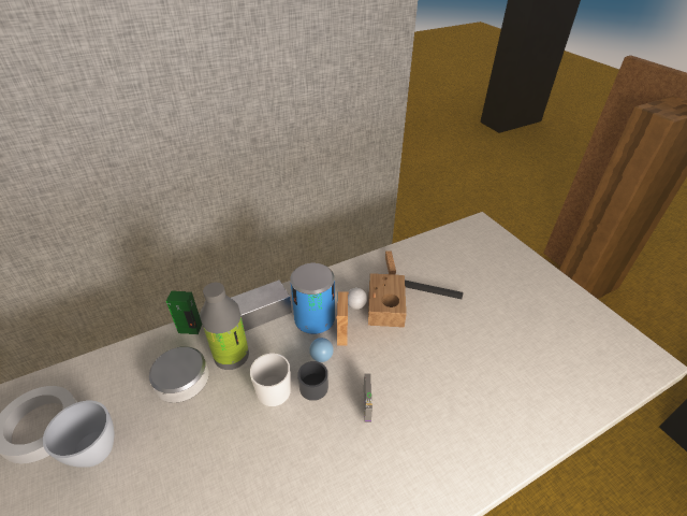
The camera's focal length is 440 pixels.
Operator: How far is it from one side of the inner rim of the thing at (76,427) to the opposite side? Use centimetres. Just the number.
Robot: 7.3
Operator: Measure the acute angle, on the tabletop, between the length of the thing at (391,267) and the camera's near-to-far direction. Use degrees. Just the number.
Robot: 5
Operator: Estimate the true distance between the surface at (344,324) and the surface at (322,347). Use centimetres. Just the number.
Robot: 5.2
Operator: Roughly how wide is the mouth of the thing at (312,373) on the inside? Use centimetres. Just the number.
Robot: 4.0
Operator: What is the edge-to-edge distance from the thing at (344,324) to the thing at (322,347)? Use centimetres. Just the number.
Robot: 1.5
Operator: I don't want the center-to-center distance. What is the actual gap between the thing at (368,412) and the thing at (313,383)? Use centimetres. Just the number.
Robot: 5.6
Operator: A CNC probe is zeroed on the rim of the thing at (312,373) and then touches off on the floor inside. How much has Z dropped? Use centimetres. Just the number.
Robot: 2.9
